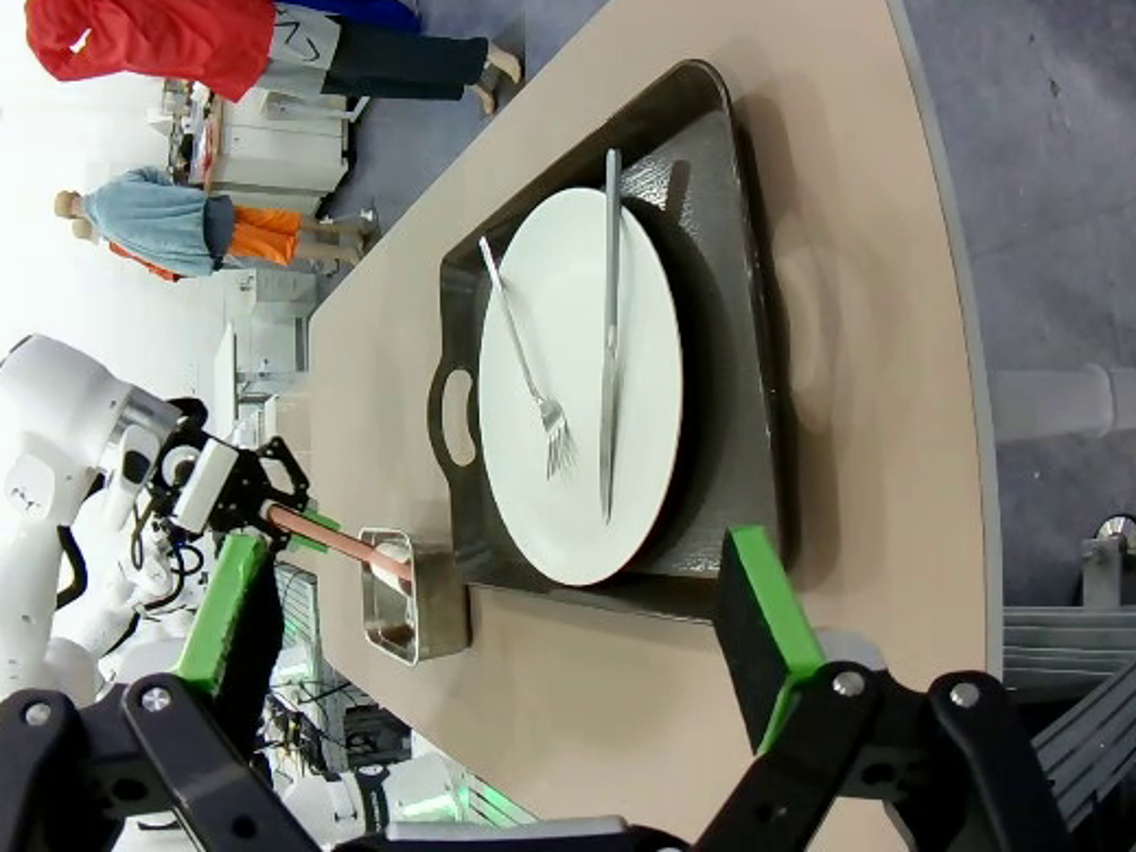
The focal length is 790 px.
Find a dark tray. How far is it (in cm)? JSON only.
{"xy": [740, 239], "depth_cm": 40.0}
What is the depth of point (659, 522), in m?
0.453
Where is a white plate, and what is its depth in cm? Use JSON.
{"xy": [655, 412], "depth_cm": 43.6}
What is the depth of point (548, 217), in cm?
54.6
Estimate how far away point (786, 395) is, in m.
0.371
